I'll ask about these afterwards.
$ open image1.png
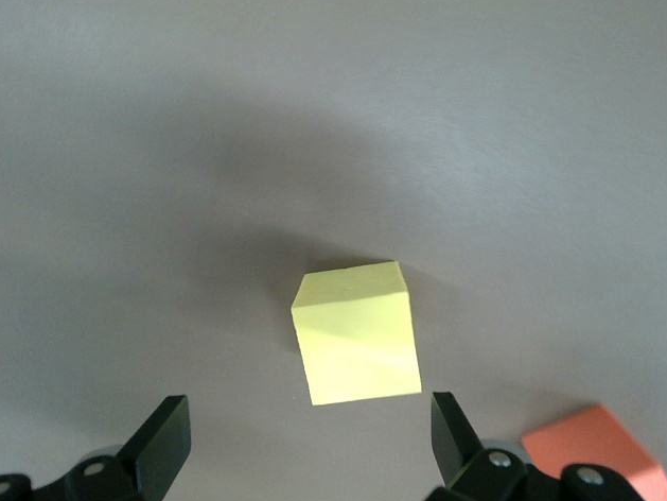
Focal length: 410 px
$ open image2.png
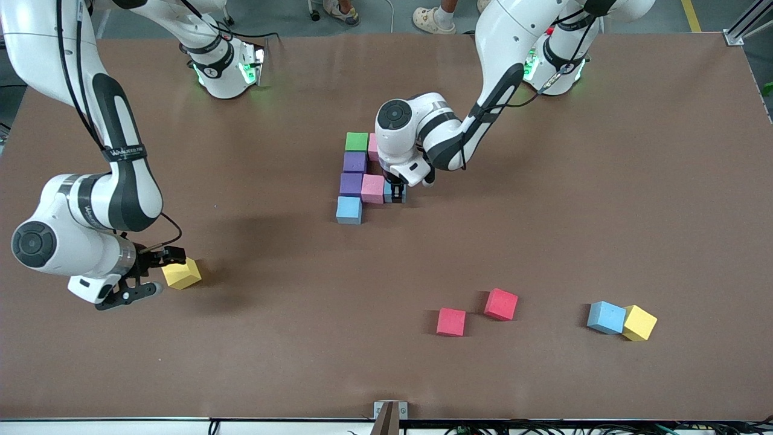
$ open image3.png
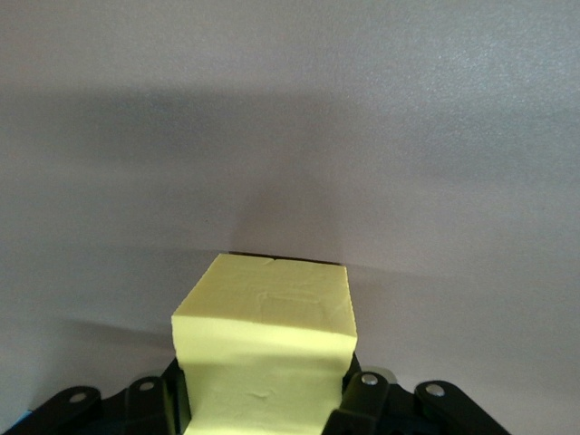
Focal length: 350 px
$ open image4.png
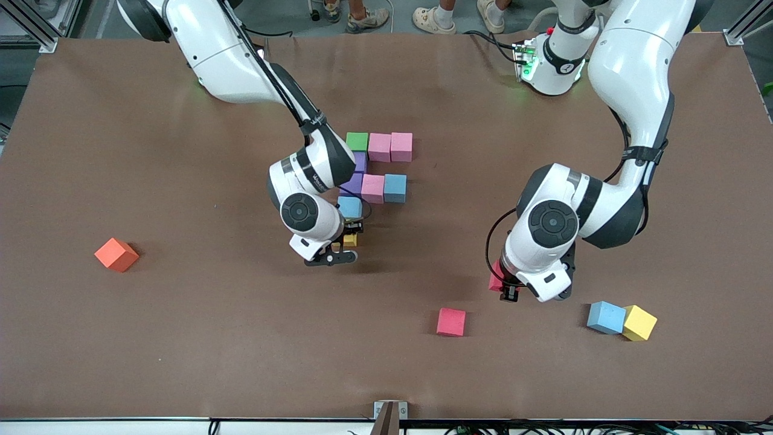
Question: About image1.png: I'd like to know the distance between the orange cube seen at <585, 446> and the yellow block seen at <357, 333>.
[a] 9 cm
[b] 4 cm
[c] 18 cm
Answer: c

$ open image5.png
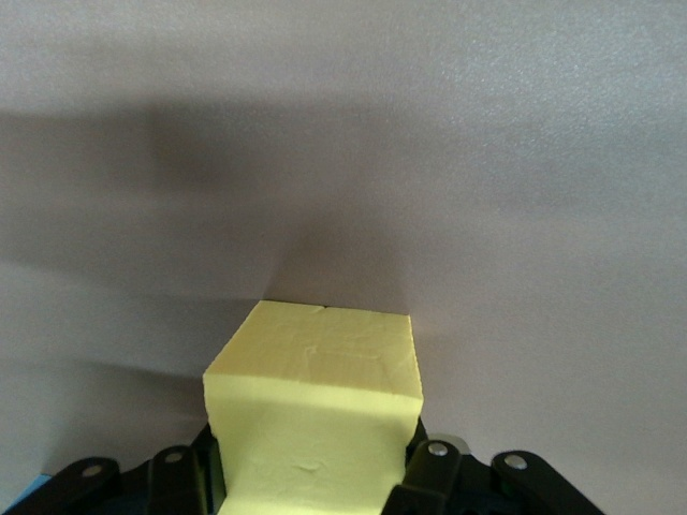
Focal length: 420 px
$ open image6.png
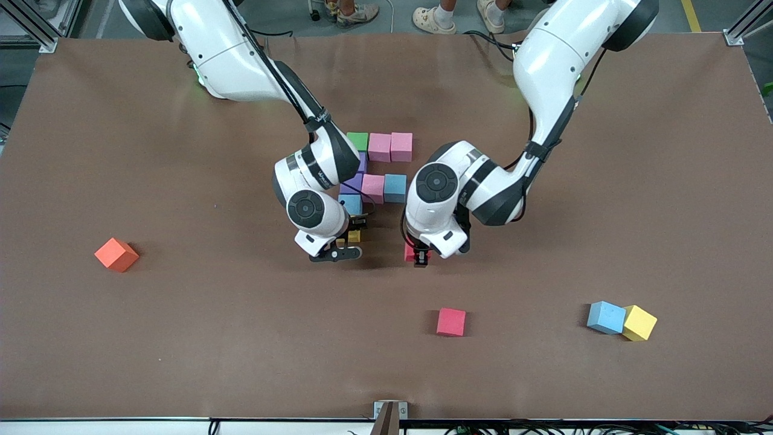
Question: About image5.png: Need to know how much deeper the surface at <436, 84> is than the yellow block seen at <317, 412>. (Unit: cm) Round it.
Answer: 3 cm

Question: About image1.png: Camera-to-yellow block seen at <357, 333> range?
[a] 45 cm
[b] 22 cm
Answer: b

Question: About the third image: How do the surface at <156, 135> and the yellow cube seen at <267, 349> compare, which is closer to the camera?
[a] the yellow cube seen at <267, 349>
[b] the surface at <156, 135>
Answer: a

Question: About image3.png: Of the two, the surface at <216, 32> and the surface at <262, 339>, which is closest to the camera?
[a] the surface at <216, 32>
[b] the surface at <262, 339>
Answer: b

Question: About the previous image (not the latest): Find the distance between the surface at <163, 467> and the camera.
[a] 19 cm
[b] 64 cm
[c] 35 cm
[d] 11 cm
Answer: d

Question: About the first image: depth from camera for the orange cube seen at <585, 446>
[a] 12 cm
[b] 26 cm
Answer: b

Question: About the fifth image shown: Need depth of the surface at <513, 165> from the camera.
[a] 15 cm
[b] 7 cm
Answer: a

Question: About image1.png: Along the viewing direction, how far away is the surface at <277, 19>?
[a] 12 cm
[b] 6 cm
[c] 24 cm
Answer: c

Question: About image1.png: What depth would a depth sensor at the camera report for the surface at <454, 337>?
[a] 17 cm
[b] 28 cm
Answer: b

